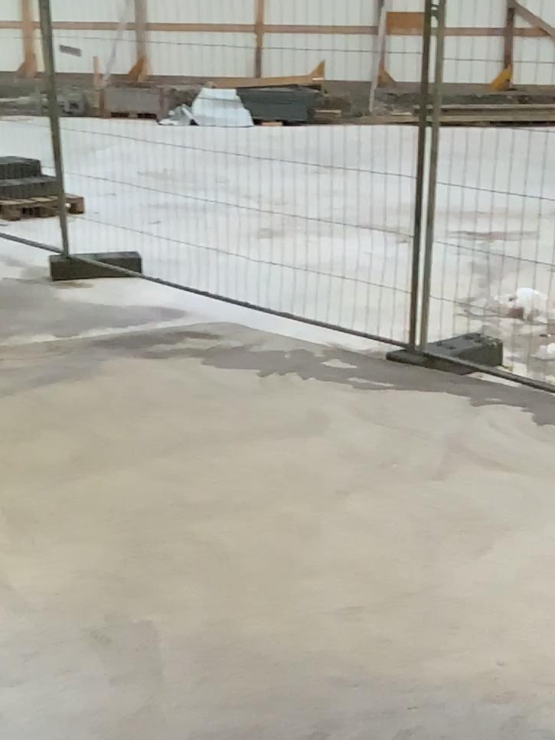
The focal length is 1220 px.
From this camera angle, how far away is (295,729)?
2660 mm

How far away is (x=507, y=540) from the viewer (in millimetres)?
3829

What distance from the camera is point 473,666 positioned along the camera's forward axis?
297 cm

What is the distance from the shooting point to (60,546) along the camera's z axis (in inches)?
153

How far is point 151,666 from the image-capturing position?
9.83ft

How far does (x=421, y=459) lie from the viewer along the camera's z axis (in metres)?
4.71

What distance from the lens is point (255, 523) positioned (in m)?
4.05
